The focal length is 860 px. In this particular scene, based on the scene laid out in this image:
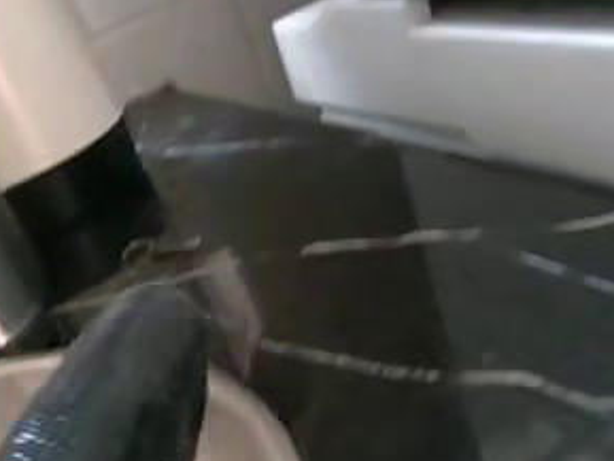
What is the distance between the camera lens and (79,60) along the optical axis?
16.16 inches

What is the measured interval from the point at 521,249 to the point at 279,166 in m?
0.148

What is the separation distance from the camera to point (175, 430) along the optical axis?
0.077 m

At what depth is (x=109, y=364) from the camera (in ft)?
0.254

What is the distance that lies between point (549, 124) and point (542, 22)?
40mm

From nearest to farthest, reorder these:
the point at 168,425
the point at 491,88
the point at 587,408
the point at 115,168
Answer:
the point at 168,425 → the point at 587,408 → the point at 491,88 → the point at 115,168

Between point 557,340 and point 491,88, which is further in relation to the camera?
point 491,88

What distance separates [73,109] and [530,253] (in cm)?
23.4

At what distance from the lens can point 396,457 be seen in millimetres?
199

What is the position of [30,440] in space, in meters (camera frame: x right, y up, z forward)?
(-0.022, -0.017, 0.067)

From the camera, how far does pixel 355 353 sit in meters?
0.242

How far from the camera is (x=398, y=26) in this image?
1.340 ft

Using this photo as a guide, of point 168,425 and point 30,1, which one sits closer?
point 168,425

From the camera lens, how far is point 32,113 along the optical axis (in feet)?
1.233

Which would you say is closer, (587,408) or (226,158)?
(587,408)

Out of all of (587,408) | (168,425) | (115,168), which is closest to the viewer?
(168,425)

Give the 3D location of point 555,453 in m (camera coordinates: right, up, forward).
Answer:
(0.055, -0.049, 0.185)

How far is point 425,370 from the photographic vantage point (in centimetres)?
22.5

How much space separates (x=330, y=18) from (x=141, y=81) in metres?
0.161

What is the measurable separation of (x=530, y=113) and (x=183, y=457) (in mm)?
303

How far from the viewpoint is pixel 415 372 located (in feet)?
0.740

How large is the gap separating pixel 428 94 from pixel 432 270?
159 millimetres

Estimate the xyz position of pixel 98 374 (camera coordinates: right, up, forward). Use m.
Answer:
(-0.019, -0.013, 0.076)
